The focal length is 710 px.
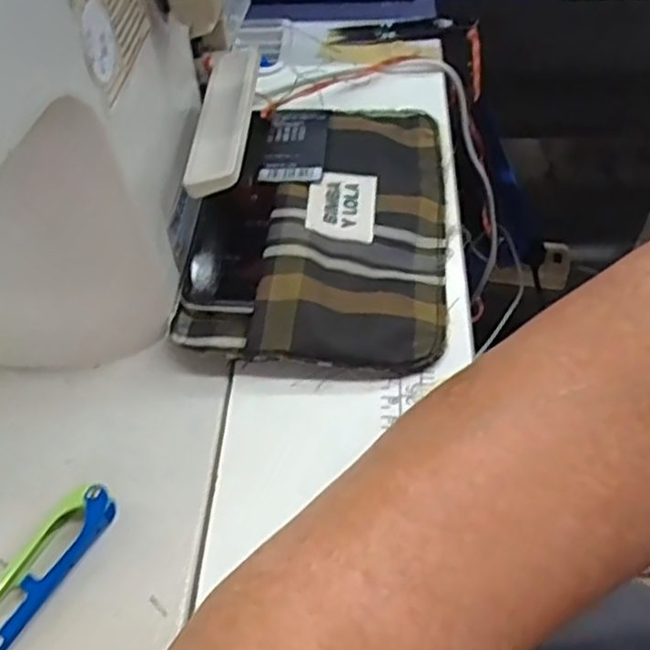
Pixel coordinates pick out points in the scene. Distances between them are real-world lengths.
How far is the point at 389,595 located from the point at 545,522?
0.173 feet

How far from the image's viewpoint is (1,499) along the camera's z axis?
281mm

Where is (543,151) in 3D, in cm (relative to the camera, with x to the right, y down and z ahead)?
(36.0, -28.5, 116.2)

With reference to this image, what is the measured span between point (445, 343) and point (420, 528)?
0.408 ft

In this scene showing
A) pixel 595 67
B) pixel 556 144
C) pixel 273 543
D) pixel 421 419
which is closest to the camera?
pixel 273 543

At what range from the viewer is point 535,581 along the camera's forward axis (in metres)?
0.208

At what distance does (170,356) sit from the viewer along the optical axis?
32.3cm

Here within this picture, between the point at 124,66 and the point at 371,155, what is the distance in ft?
0.544

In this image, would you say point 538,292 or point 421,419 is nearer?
point 421,419

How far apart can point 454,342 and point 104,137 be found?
6.69 inches

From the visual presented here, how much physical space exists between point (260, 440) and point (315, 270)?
83 millimetres

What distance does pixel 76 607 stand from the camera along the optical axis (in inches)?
9.76

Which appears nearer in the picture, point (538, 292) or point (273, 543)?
point (273, 543)

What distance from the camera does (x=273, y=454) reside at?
29.0cm

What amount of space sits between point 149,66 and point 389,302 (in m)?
0.144

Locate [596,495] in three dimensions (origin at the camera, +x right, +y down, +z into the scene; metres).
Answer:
(0.083, 0.052, 0.216)

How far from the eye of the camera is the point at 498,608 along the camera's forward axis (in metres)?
0.204

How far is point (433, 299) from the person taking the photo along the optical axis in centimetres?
33.3

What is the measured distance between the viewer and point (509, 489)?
21.5 cm

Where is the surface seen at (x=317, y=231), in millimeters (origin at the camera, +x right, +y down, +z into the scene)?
(-4, -46, 347)

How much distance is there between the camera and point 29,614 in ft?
0.808

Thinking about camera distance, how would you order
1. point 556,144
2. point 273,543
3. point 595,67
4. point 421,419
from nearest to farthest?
point 273,543 → point 421,419 → point 595,67 → point 556,144

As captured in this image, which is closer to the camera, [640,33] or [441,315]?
[441,315]
